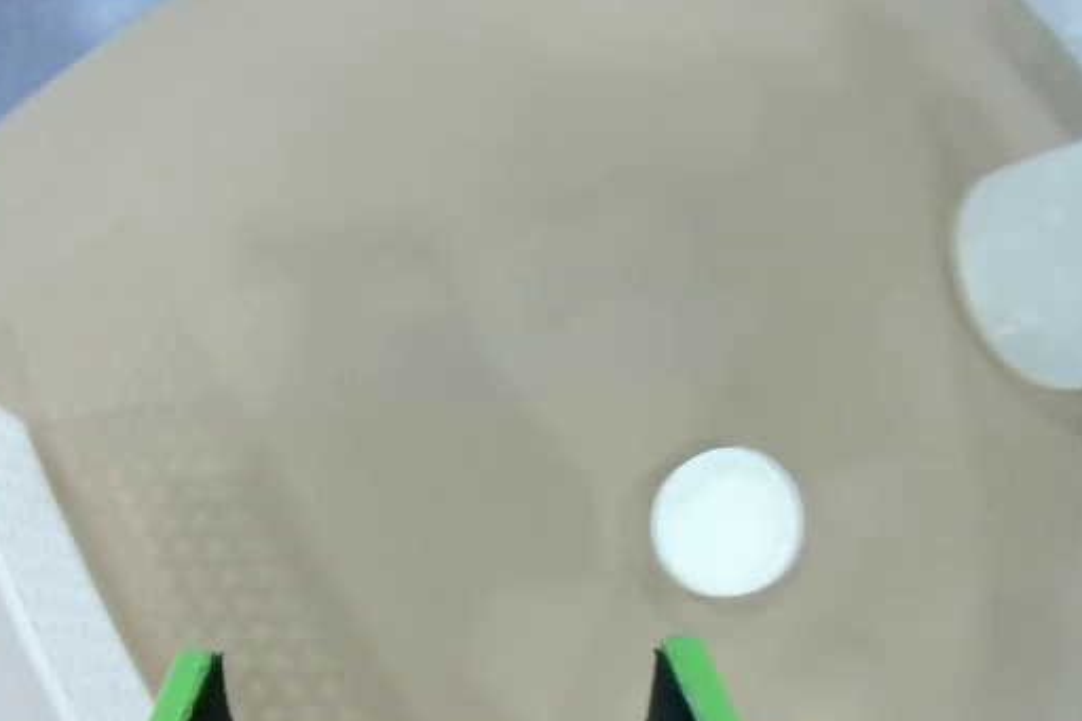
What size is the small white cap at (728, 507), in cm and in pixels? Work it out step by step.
Actual size ≈ 5.4 cm
Edge pixels: (728, 449), (728, 595)
Apparent size = 595 − 449 = 146 px
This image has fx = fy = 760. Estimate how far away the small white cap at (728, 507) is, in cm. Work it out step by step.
Distance = focal length × actual size / apparent size = 760 × 5.4 / 146 = 28.1 cm
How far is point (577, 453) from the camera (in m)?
0.280
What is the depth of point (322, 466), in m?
0.284
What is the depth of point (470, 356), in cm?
28.8
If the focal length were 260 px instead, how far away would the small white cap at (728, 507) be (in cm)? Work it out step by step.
Distance = focal length × actual size / apparent size = 260 × 5.4 / 146 = 9.6 cm
